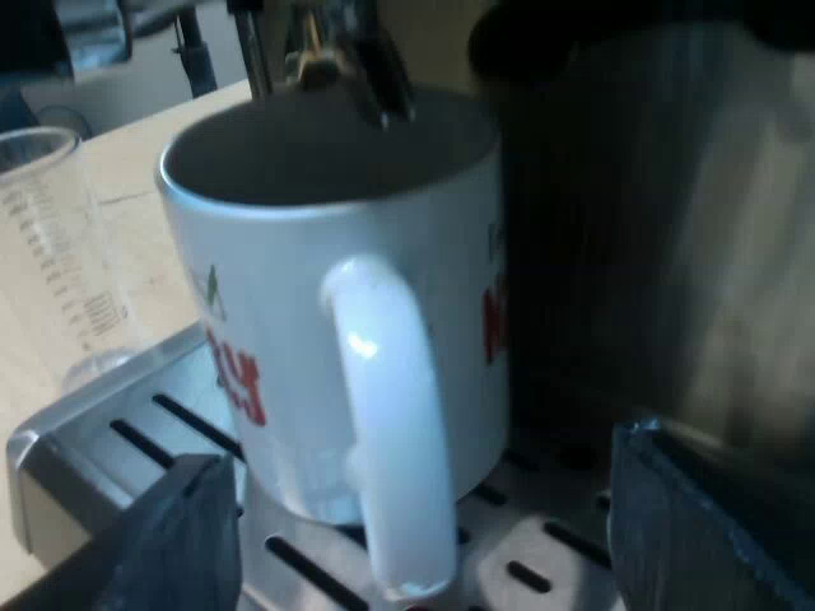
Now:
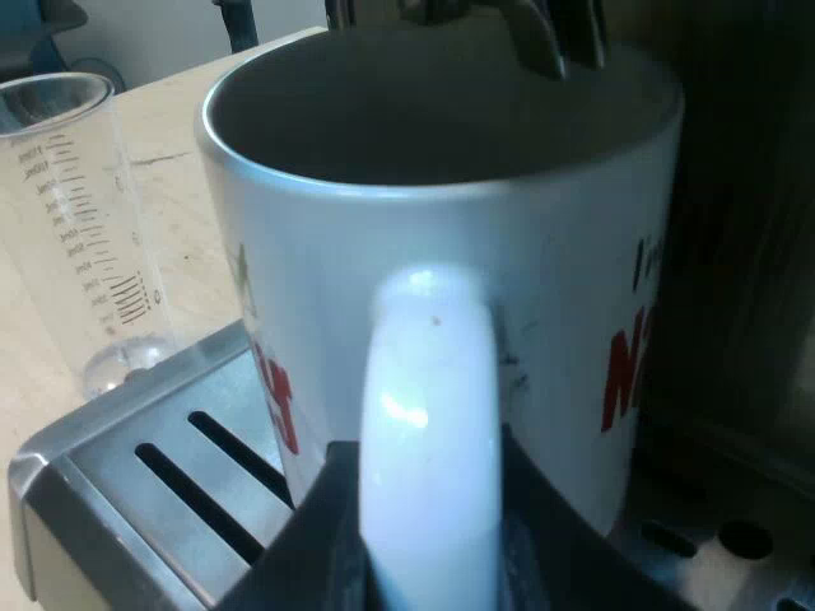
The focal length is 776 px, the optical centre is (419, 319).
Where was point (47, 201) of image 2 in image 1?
[27, 237]
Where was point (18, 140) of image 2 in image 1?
[1, 186]
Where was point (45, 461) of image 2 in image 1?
[35, 437]
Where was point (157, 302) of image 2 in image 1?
[124, 316]
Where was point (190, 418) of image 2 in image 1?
[154, 399]
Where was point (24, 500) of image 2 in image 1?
[20, 469]
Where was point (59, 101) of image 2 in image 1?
[33, 151]
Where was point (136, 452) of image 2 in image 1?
[112, 425]
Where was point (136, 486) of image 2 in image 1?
[112, 450]
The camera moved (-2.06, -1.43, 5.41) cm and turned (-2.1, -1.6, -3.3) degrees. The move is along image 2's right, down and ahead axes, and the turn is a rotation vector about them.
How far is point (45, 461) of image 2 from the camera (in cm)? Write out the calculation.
Same point in image 1: (35, 437)
Lens distortion: small
Corrected for the turn = (35, 437) rotated by (2.1, 1.6, 3.3) degrees = (58, 385)
Disparity in y = 385 - 461 = -76 px
Pixels from centre = 385 - 319 = 66 px
Depth = (focal length * move down - pixels from centre * move ahead) / disparity = (776 * (-1.43) - 66 * 5.41) / (-76) = (-1109.68 - 357.06) / (-76) = -1466.74 / (-76) = 19.3 cm
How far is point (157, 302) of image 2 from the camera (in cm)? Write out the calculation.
Same point in image 1: (124, 316)
Lens distortion: small
Corrected for the turn = (124, 316) rotated by (2.1, 1.6, 3.3) degrees = (150, 272)
Disparity in y = 272 - 302 = -30 px
Pixels from centre = 272 - 319 = -47 px
Depth = (focal length * move down - pixels from centre * move ahead) / disparity = (776 * (-1.43) - (-47) * 5.41) / (-30) = (-1109.68 - (-254.27)) / (-30) = -855.41 / (-30) = 28.5 cm
